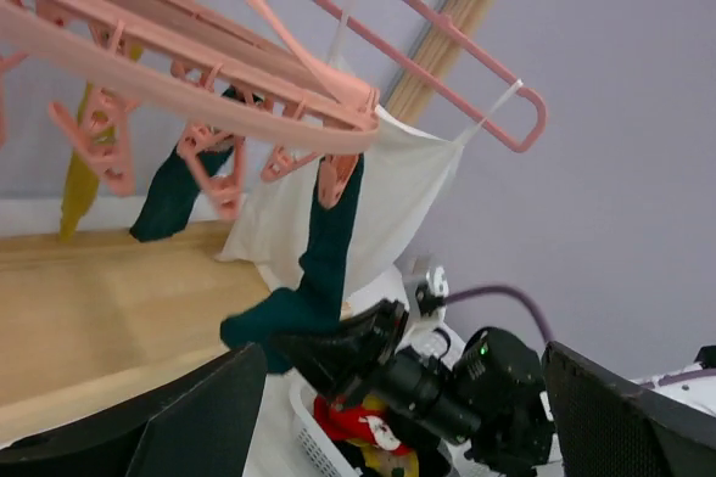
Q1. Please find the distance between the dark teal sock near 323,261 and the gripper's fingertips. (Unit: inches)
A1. 11.3 inches

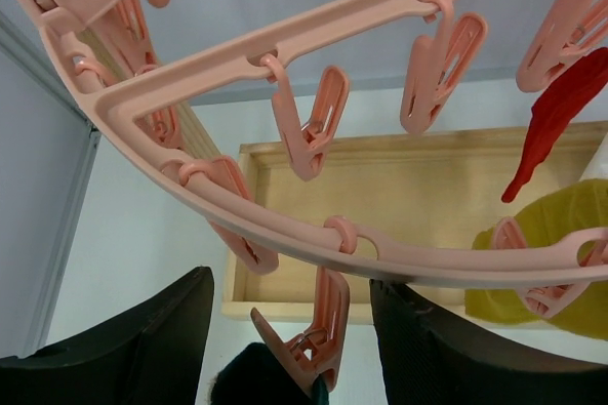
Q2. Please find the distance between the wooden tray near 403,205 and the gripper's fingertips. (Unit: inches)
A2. 16.3 inches

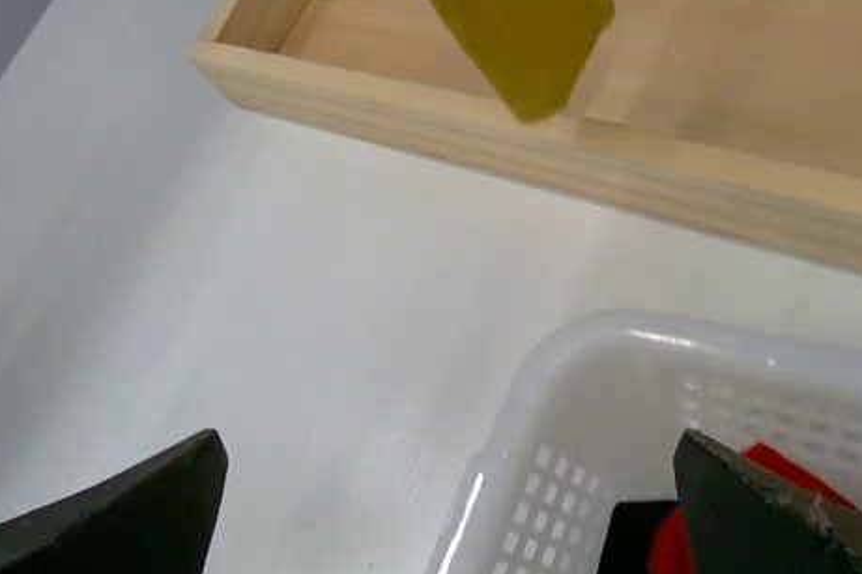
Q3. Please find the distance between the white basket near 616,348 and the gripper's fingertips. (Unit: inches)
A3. 4.3 inches

